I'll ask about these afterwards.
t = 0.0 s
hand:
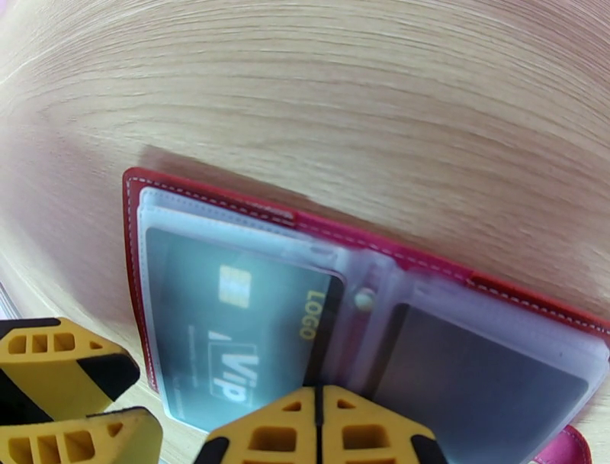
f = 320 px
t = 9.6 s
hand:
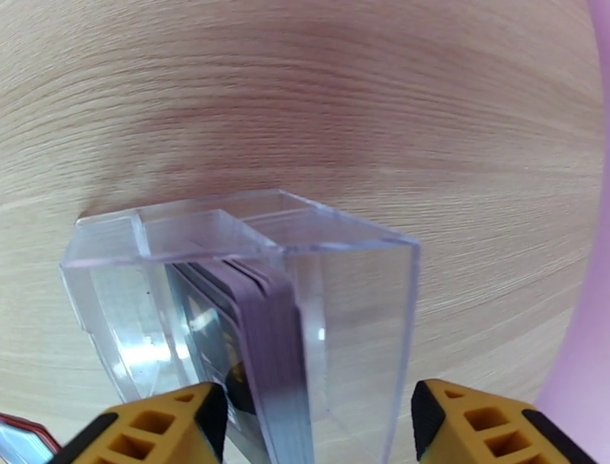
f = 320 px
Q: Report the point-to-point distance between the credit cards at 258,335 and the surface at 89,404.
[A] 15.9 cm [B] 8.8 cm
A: [A]
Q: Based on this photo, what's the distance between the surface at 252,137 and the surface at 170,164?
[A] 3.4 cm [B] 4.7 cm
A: [A]
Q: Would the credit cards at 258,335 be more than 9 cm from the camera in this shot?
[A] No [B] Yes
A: [A]
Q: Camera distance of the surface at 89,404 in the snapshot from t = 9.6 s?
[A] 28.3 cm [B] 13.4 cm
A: [B]
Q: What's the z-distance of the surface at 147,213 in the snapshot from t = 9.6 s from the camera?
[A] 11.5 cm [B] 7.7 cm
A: [A]
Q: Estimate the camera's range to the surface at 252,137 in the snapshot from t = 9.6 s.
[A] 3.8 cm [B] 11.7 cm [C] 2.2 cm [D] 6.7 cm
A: [B]
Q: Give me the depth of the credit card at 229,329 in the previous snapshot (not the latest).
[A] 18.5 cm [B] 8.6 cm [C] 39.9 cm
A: [B]
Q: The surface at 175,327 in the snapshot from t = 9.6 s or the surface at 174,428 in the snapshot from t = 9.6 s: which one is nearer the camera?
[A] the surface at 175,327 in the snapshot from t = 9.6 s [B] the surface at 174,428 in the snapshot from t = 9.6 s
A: [B]
